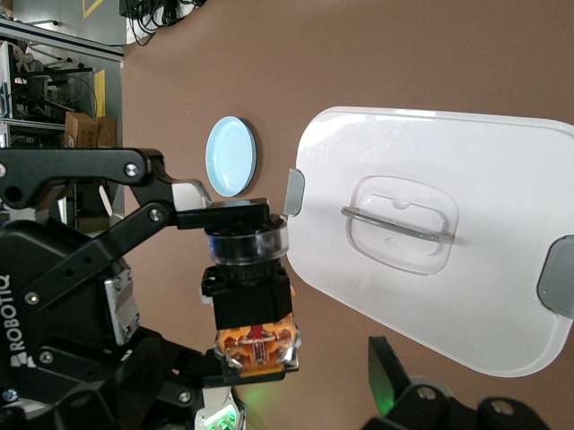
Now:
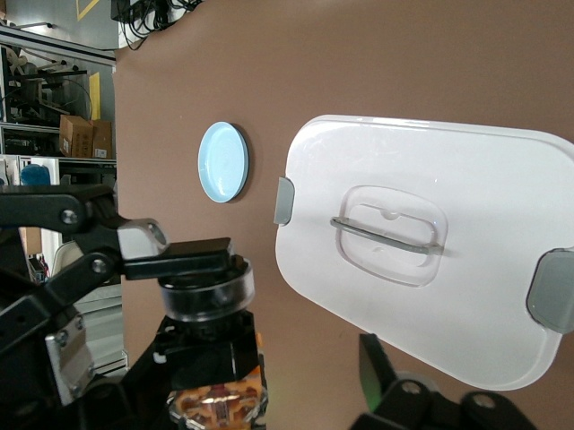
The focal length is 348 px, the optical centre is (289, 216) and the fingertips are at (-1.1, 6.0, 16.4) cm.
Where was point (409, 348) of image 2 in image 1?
[416, 334]
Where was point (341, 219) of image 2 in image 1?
[351, 208]
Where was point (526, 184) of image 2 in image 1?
[537, 172]
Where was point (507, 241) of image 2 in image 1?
[518, 229]
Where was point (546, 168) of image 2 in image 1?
[558, 156]
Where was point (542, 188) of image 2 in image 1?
[554, 176]
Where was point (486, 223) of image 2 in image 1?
[497, 211]
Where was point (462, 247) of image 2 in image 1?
[473, 235]
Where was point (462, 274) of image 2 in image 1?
[472, 262]
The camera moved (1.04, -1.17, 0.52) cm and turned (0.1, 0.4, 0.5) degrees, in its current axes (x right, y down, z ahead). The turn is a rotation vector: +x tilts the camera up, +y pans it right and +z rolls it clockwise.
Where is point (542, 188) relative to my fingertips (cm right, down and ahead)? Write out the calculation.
Match in image 1: (554, 176)
Lens distortion: small, but the point shifts too little to triangulate reliably
Estimated depth ~ 27.3 cm
Right of the camera ~ 20.1 cm
Down from the camera ~ -2.2 cm
From the fingertips = (right, down, depth) - fingertips = (20.1, -2.2, 27.3) - (-1.1, 6.0, 16.4) = (21.2, -8.2, 10.9) cm
If I closed now, would that point be between the fingertips? no
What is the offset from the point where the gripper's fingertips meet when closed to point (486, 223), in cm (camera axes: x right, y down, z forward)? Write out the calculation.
Match in image 1: (497, 211)
Lens distortion: small
With the camera's turn undone = (497, 211) rotated by (-0.1, -0.4, -0.5) degrees = (494, 210)
Disparity in y = 210 - 223 = -13 px
Pixels from centre = 210 - 216 = -6 px
Depth = (focal length * move down - pixels from centre * move ahead) / disparity = (348 * (-1.17) - (-6) * 0.52) / (-13) = (-407.16 - (-3.12)) / (-13) = -404.04 / (-13) = 31.1 cm
Right of the camera ~ 17.8 cm
Down from the camera ~ 0.6 cm
From the fingertips = (right, down, depth) - fingertips = (17.8, 0.6, 31.1) - (-1.1, 6.0, 16.4) = (18.9, -5.4, 14.7) cm
If I closed now, would that point be between the fingertips? no
